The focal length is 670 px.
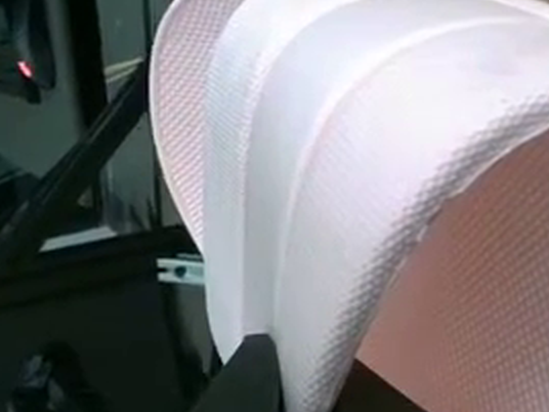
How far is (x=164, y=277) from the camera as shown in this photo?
56.5 centimetres

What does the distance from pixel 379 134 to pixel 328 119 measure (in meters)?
0.012

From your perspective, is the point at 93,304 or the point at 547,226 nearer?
the point at 547,226

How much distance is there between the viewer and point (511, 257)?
0.135 m

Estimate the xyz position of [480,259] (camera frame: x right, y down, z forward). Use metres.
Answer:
(0.042, 0.011, 0.138)

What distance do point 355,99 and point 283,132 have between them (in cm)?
1.7

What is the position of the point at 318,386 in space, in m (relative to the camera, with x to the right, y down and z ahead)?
(0.005, 0.022, 0.080)

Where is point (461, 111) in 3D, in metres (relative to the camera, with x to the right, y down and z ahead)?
(0.021, -0.010, 0.076)

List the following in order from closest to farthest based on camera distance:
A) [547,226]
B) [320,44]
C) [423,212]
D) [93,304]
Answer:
[423,212] → [320,44] → [547,226] → [93,304]

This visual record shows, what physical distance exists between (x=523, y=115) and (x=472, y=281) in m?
0.074

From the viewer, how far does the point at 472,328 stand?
14.4cm

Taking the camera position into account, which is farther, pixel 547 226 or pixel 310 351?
pixel 547 226

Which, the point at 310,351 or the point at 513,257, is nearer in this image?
the point at 310,351

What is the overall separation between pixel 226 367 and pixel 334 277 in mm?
21

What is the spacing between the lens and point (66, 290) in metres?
0.523

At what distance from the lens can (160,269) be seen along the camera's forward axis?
1.853ft

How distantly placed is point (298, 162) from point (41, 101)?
97.2 cm

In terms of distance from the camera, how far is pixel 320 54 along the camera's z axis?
10.5cm

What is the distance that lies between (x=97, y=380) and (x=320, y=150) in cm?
76.3

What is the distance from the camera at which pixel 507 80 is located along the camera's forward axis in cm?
7.7

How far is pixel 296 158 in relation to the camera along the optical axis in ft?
0.322

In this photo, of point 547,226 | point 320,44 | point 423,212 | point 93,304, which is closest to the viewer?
point 423,212

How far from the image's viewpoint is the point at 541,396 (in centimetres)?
14.1
